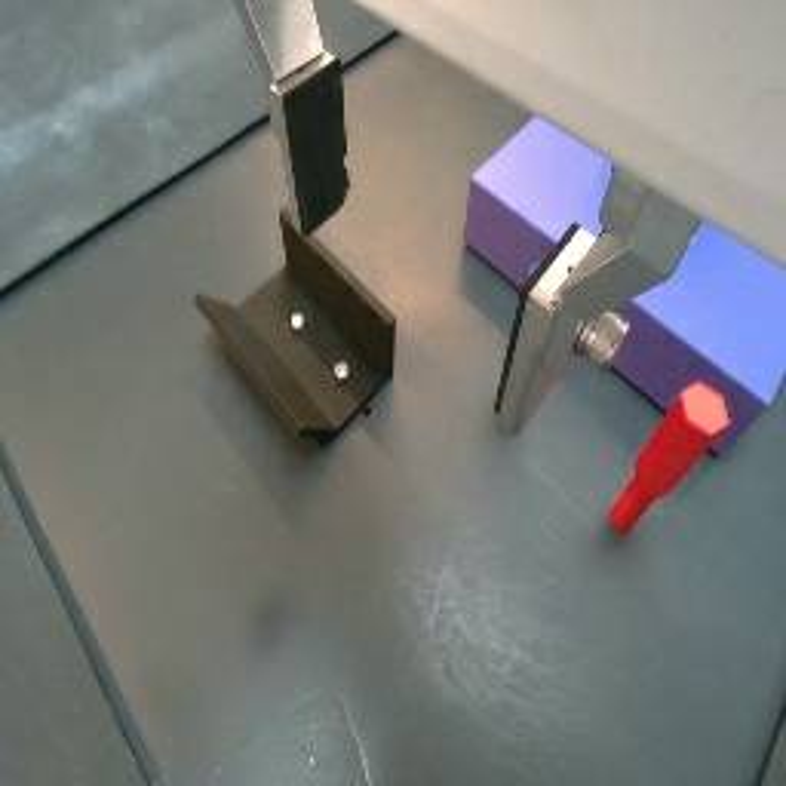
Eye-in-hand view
| longest side of the red peg | 0.095 m. |
| the red peg distance to camera | 0.227 m. |
